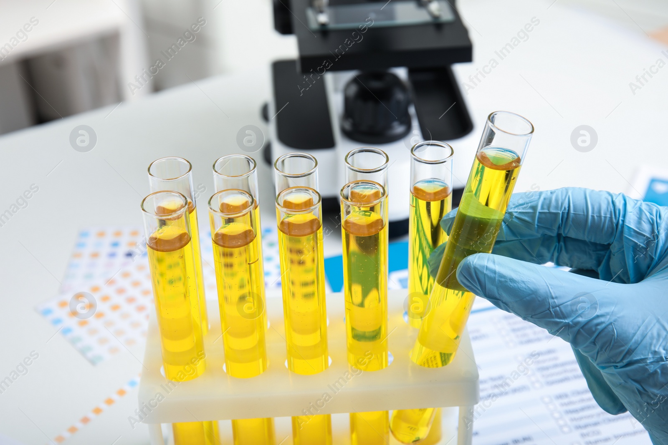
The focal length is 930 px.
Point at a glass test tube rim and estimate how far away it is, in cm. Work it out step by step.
Pixel: (166, 215)
Opposite edges: (141, 206), (187, 204)
Apparent span = sqrt((187 - 141)^2 + (206 - 204)^2) = 46 px
Physical span ≈ 1.5 cm
Distance = focal length * physical span / apparent span = 930 * 1.5 / 46 = 30.3 cm
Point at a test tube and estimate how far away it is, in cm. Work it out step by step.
Pixel: (473, 233)
Opposite edges: (427, 365), (513, 113)
Apparent span = sqrt((513 - 427)^2 + (365 - 113)^2) = 266 px
Physical span ≈ 9.2 cm
Distance = focal length * physical span / apparent span = 930 * 9.2 / 266 = 32.2 cm
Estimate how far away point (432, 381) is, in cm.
33.6
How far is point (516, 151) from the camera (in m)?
0.306
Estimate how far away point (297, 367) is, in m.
0.340
